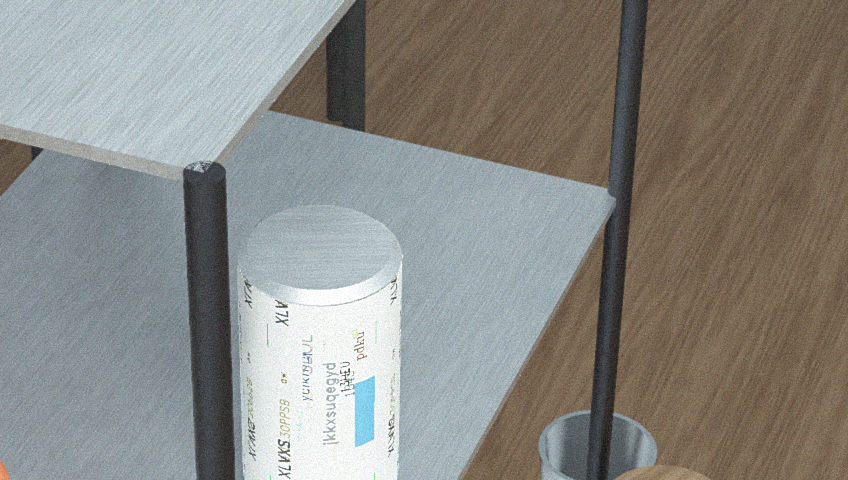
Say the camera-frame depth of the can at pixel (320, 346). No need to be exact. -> roughly 1.0 m
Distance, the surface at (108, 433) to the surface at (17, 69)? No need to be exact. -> roughly 0.4 m
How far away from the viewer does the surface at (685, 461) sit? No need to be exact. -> roughly 2.9 m
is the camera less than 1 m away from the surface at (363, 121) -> no
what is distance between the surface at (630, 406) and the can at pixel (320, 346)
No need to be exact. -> roughly 2.1 m
